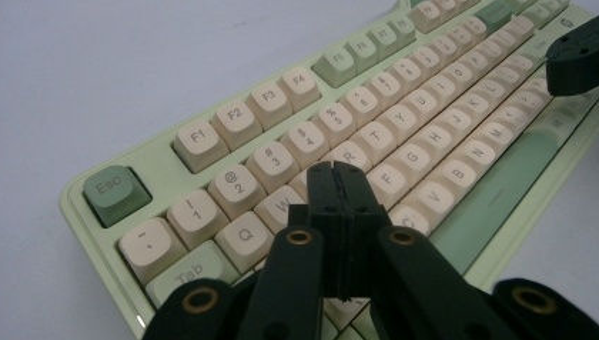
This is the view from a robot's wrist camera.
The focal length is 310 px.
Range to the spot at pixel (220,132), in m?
Around 0.137 m.
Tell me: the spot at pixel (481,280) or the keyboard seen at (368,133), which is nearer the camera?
That's the spot at pixel (481,280).
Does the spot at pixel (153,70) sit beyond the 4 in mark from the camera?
yes
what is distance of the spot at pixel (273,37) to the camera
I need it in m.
Looks like 0.234 m.
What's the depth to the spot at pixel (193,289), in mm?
I'd estimate 60 mm.
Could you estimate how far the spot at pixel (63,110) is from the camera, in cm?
Approximately 18.1 cm.
